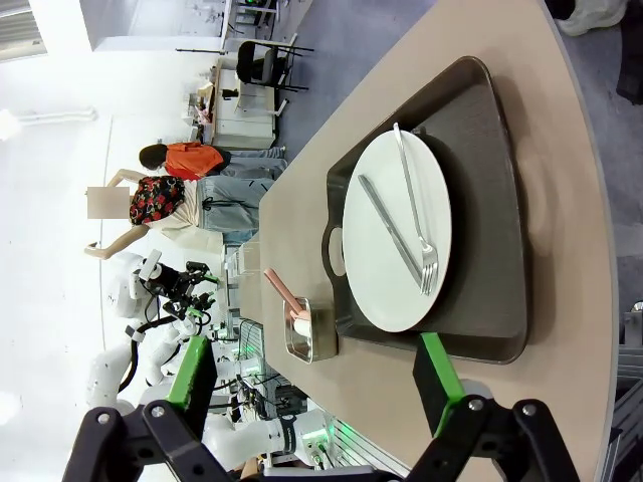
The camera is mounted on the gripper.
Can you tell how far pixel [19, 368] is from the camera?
348 cm
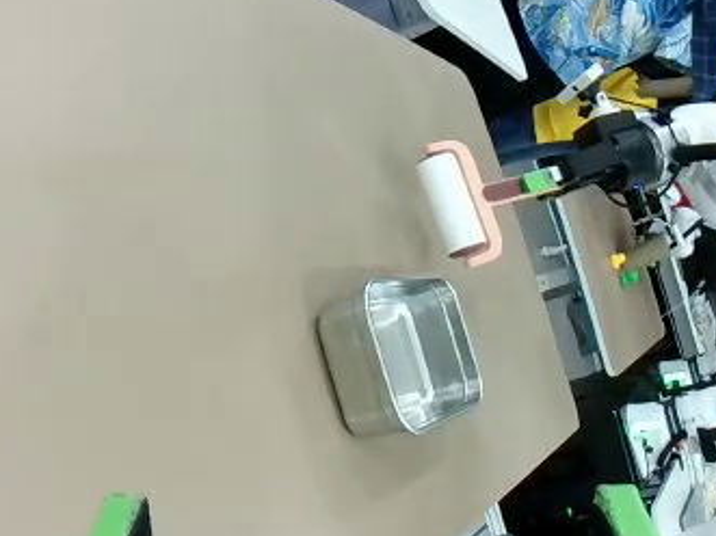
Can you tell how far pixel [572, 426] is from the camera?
113 cm
